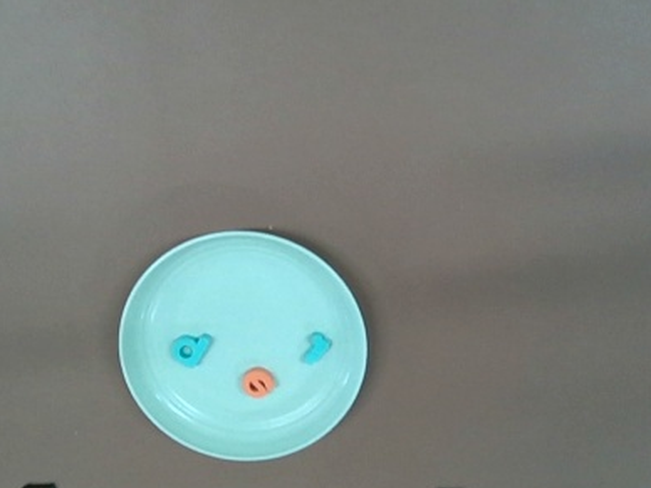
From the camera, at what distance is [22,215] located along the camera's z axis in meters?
0.505

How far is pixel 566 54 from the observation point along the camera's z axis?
47.7cm

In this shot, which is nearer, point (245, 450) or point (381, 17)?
point (381, 17)

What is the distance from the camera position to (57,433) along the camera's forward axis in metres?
0.553

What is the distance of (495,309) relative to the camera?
1.712 ft

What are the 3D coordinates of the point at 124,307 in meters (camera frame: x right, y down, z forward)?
(-0.155, 0.049, 0.495)

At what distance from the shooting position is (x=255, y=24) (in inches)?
18.58

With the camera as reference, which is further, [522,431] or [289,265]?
[522,431]

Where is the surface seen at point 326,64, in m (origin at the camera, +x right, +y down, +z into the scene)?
(0.000, -0.131, 0.479)

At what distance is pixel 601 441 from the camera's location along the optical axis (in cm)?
54.9

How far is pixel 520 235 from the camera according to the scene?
20.00 inches

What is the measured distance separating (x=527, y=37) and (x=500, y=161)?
0.089 m

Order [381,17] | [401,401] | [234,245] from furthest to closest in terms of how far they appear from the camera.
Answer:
[401,401] > [234,245] > [381,17]

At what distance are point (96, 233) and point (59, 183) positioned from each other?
0.157ft

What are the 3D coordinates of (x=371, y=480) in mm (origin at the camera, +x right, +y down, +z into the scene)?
(40, 206, 559)

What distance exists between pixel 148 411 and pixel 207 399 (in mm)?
48

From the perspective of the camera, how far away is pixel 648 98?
48.5 cm

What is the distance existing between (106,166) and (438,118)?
255mm

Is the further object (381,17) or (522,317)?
(522,317)

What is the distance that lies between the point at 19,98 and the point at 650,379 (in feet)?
1.795

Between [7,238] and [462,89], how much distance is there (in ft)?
1.222

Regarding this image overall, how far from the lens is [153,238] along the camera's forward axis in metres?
0.511

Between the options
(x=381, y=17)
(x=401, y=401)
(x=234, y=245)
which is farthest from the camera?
(x=401, y=401)
